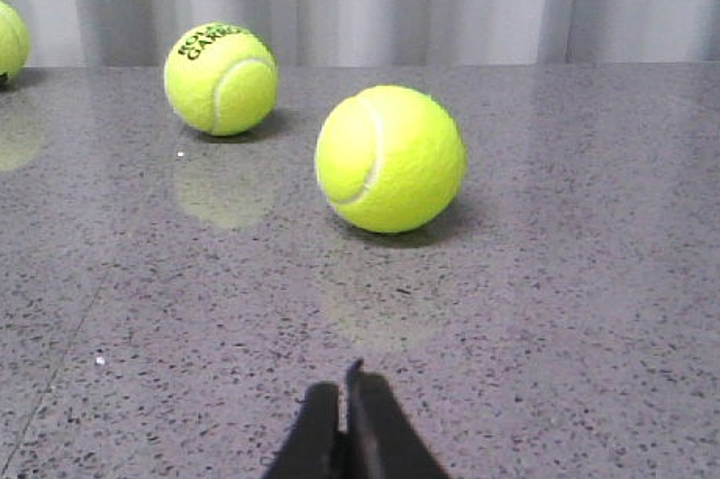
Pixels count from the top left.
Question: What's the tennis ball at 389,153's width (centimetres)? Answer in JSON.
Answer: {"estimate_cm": 6.5}

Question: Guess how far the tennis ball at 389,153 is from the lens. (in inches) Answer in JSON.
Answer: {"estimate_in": 12.3}

